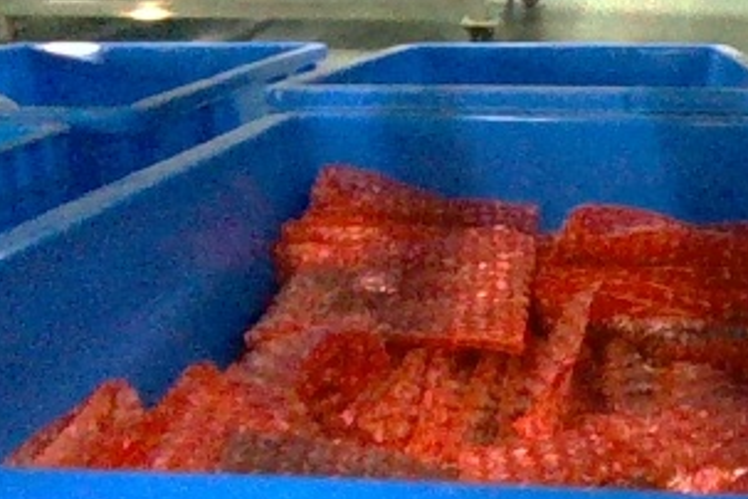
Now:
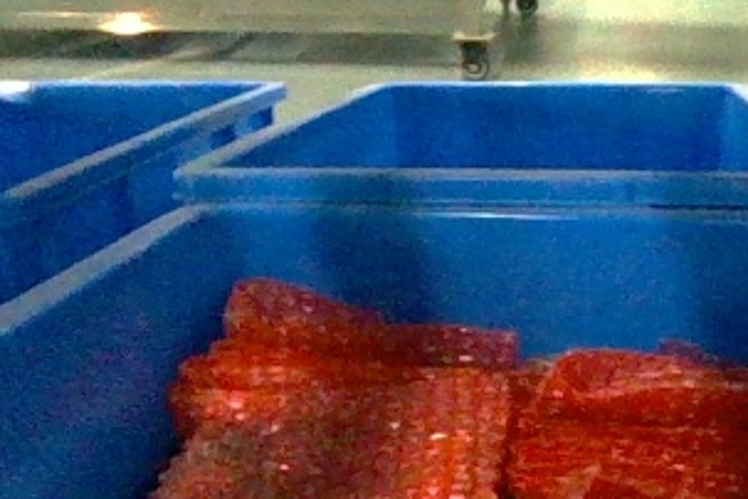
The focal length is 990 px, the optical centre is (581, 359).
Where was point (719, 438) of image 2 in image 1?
[693, 271]
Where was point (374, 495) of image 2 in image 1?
[437, 300]
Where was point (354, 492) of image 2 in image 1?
[422, 300]
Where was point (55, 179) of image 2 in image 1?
[163, 99]
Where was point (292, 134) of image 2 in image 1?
[346, 72]
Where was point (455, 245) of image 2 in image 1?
[489, 143]
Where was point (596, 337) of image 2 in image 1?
hidden
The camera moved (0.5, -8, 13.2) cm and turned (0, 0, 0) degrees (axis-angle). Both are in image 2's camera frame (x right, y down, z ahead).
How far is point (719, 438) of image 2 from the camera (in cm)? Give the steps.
Same point in image 1: (693, 271)
Lens distortion: small
Without the rotation = (693, 271) rotated by (0, 0, 0) degrees = (693, 271)
Disparity in y = 271 − 438 = -167 px
Pixels from centre = 271 − 359 = -88 px
Depth = (focal length × move down − pixels from centre × move ahead) / disparity = (990 × (-8) − (-88) × 13.2) / (-167) = (-7920 − (-1161.6)) / (-167) = -6758.4 / (-167) = 40.5 cm
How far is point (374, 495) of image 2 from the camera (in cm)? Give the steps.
Same point in image 1: (437, 300)
Lens distortion: small
Without the rotation = (437, 300) rotated by (0, 0, 0) degrees = (437, 300)
Disparity in y = 300 − 495 = -195 px
Pixels from centre = 300 − 359 = -59 px
Depth = (focal length × move down − pixels from centre × move ahead) / disparity = (990 × (-8) − (-59) × 13.2) / (-195) = (-7920 − (-778.8)) / (-195) = -7141.2 / (-195) = 36.6 cm
